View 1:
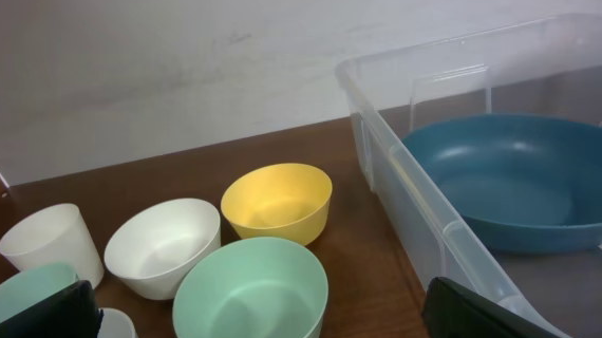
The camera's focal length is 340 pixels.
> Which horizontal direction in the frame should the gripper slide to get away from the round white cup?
right
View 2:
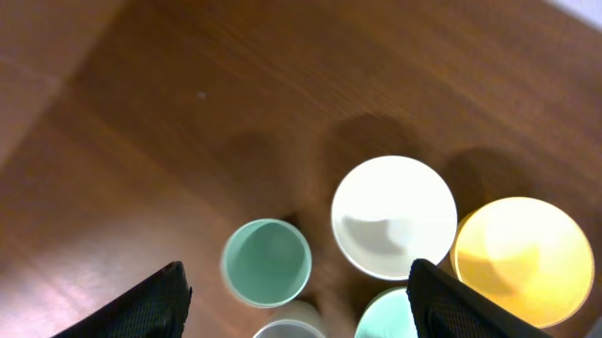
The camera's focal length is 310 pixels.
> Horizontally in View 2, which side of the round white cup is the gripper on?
left
